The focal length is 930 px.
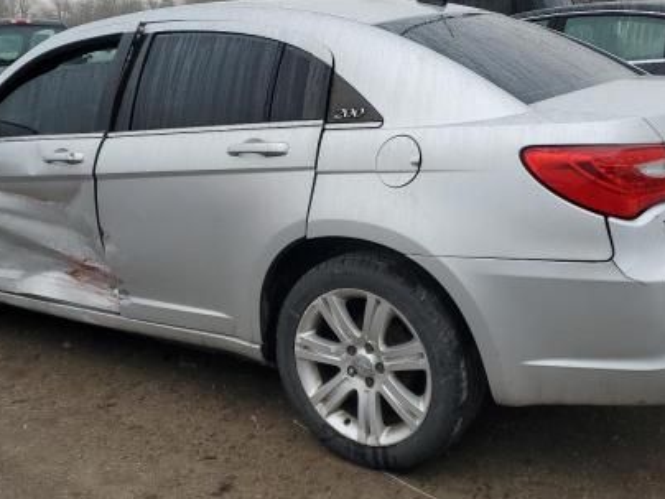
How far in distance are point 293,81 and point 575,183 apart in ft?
3.64

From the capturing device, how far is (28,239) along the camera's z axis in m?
4.12

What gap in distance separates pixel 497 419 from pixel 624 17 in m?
4.36

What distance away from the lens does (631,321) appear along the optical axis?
8.56 feet

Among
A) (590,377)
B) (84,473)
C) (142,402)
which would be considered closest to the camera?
(590,377)

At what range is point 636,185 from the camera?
2.62 meters

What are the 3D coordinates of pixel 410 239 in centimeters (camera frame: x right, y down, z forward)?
(24, -3, 285)

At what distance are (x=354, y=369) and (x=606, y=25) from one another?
4806mm

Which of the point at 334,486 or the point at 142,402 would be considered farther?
the point at 142,402

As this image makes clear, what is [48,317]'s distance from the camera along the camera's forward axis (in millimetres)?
5011

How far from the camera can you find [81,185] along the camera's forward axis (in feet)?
12.4

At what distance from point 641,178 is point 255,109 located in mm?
1378

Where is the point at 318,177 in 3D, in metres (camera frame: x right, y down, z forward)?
(-0.05, -0.24, 3.07)

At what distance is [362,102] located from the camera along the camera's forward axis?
3052mm

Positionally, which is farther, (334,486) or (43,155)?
(43,155)

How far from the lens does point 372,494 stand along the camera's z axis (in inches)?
120

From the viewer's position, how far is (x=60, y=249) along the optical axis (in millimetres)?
4014

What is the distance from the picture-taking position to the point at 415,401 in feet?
9.91

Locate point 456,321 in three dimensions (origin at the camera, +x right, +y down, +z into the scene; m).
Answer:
(0.39, 0.23, 2.90)

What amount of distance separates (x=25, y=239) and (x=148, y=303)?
82 cm

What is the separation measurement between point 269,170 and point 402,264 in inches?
23.5

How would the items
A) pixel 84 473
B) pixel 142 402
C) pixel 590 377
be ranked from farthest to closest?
1. pixel 142 402
2. pixel 84 473
3. pixel 590 377

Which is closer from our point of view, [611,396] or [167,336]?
[611,396]
